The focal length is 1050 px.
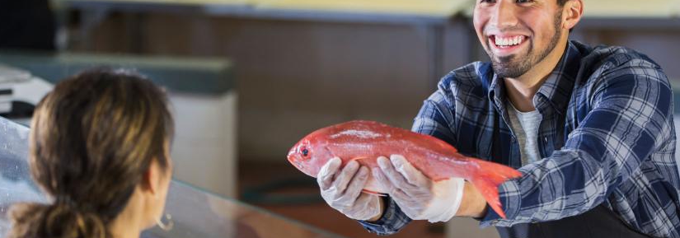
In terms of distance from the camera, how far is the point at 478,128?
2.12 metres

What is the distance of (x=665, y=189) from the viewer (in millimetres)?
2004

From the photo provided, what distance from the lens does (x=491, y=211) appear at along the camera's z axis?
173cm

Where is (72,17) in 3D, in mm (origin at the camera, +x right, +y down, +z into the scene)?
(-1520, -577, 5948)

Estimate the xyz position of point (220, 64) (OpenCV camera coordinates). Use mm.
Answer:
(-528, -240, 4626)

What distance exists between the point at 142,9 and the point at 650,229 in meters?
3.85

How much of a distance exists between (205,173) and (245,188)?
2.55ft

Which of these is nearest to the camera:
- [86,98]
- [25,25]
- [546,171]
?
[86,98]

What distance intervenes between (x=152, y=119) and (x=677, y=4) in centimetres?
404

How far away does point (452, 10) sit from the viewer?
199 inches

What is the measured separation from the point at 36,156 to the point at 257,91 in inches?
181

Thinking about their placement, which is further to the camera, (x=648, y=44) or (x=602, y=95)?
(x=648, y=44)

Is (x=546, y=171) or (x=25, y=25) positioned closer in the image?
(x=546, y=171)

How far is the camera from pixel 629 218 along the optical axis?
2001mm

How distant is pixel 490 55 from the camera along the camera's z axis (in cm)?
199

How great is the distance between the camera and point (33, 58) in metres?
4.56

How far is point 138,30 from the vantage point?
6034mm

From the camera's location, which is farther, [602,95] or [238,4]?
[238,4]

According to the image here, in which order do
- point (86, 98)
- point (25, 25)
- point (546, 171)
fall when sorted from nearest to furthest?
point (86, 98), point (546, 171), point (25, 25)

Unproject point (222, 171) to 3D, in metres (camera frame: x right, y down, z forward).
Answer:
(-0.53, 0.24, 4.69)

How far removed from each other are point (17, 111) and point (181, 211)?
3.24 feet

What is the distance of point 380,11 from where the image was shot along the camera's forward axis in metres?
5.11

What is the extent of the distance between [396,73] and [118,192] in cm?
439
